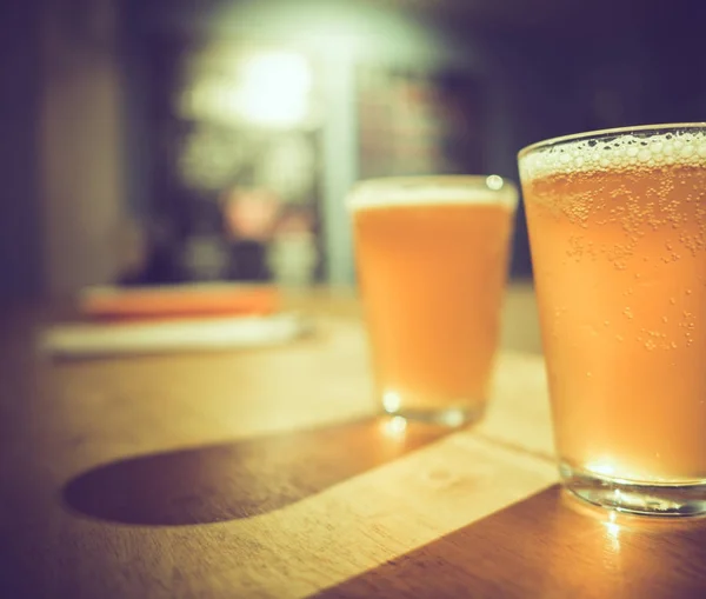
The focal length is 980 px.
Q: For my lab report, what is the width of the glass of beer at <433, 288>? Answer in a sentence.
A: My estimate is 7.2 centimetres.
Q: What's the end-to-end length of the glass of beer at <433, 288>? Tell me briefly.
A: Probably 12.3 centimetres.
